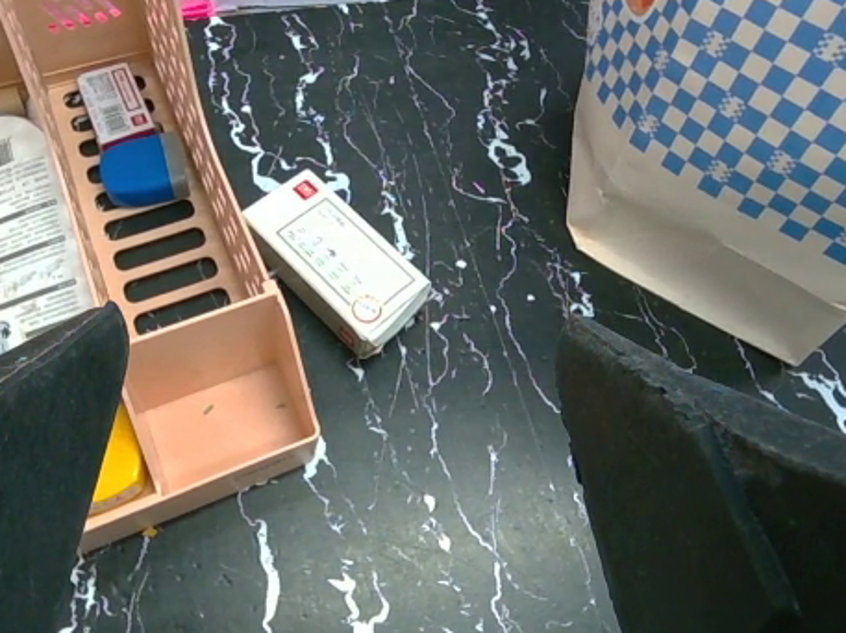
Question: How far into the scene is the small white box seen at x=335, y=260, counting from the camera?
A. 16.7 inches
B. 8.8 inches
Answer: A.

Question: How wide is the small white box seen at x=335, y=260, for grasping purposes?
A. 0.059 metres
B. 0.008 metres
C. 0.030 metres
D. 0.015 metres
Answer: A.

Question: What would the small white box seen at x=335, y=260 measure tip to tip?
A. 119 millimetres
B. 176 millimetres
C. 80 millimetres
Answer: A.

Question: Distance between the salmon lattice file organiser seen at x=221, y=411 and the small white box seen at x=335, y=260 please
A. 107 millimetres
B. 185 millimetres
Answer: A.

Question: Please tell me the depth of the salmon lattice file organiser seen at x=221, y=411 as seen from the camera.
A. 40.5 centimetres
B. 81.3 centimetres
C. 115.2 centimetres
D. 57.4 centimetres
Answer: A.

